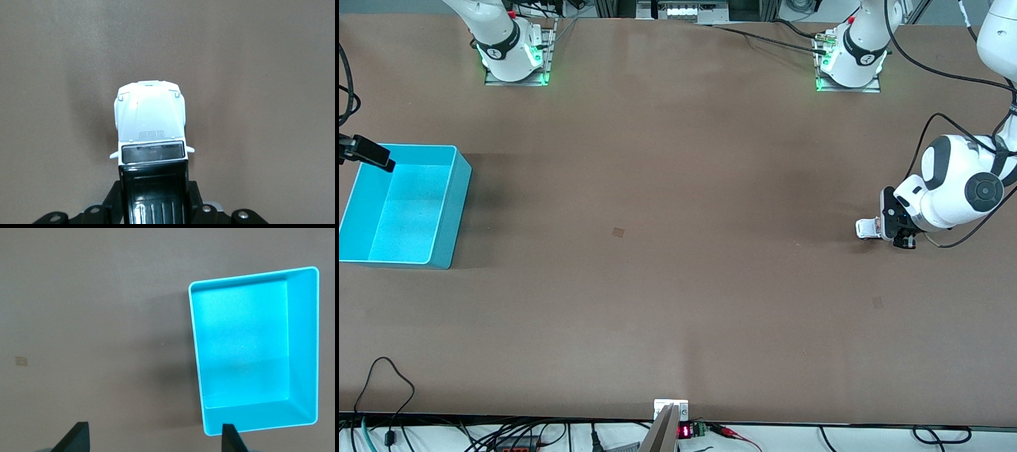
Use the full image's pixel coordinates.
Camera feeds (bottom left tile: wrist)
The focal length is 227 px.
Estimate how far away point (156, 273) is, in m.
0.509
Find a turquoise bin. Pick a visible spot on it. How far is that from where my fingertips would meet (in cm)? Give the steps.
Where the fingertips would meet: pixel (157, 429), depth ≈ 16.4 cm
Turquoise bin: pixel (305, 340), depth ≈ 46.8 cm
Forward = object depth − fingertip depth = 46.8 − 16.4 = 30.4 cm
Right of the fingertips ≈ 28.8 cm
Down from the fingertips ≈ -7.3 cm
Straight-line distance = √(forward² + right² + down²) = √(30.4² + 28.8² + (-7.3)²) = 42.5 cm
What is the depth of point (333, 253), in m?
0.494
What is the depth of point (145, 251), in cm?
50.0
